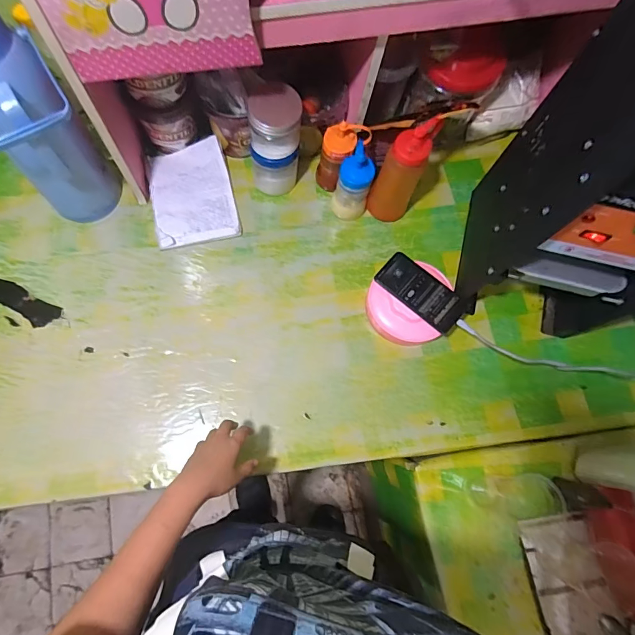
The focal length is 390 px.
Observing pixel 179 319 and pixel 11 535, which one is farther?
pixel 11 535

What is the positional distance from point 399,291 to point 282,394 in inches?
10.58

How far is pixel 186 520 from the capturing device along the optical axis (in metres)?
0.415

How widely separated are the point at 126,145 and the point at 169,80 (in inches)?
6.08

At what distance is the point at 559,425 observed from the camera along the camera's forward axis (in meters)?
0.721

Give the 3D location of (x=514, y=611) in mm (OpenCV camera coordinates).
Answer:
(306, 466, 639)

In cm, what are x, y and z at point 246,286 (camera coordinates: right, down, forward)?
(-13.7, -5.6, 73.1)

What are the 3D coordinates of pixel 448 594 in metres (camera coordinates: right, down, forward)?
(0.205, 0.444, 0.636)

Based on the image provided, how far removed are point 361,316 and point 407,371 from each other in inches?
5.11

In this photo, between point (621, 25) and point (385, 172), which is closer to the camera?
point (621, 25)

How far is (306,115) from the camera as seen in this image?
728 millimetres

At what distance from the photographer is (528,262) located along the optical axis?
0.628 m

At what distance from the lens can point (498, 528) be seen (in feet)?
2.221

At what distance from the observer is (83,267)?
0.723 meters

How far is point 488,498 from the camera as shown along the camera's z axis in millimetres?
686

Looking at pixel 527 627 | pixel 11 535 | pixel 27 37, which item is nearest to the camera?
pixel 27 37

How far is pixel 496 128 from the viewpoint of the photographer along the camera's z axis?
0.871 meters

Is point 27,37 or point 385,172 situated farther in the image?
point 385,172

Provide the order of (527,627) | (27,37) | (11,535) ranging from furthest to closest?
(11,535)
(527,627)
(27,37)

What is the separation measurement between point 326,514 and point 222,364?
0.876 meters

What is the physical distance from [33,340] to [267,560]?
56.8cm

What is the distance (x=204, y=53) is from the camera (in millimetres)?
513

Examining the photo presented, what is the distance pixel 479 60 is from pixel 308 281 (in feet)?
1.566
